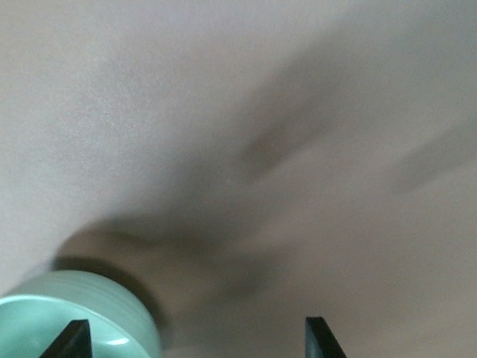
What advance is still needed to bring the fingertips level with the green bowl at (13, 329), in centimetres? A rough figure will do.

11 cm from the fingertips.

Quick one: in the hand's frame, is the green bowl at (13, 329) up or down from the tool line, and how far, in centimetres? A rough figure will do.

It's 6 cm down in the gripper's frame.

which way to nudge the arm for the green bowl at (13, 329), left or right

My answer: left.

